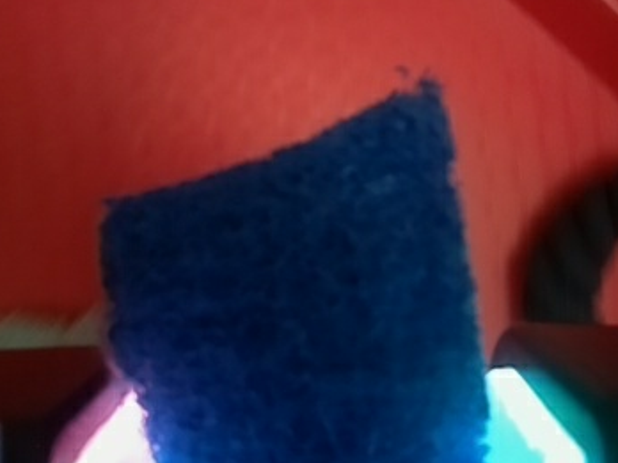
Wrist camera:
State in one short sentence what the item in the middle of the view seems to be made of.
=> It seems to be made of a soft, fuzzy fabric.
Checking: how far is the tray floor at (206, 6) from the surface at (421, 66) (cm)?
=> Around 5.3 cm.
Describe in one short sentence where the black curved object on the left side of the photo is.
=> The black curved object is on the right side of the photo, not the left.
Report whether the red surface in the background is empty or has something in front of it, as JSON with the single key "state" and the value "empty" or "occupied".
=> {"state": "occupied"}
